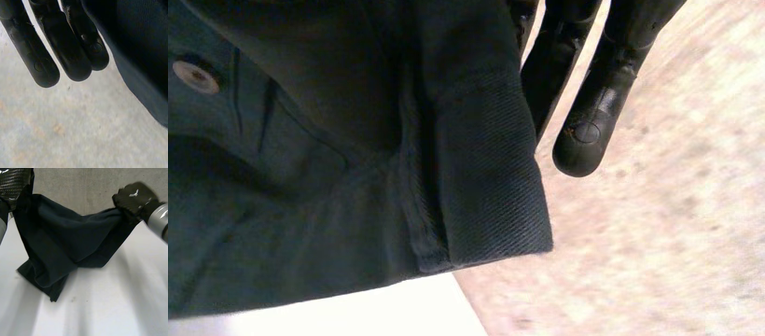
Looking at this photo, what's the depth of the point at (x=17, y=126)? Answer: 71.0 centimeters
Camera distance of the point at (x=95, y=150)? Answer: 69.3 centimeters
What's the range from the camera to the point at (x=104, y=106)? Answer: 71.7 centimeters
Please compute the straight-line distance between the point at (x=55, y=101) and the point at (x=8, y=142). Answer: 20.2 centimeters
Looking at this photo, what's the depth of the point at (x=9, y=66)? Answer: 74.2 centimeters
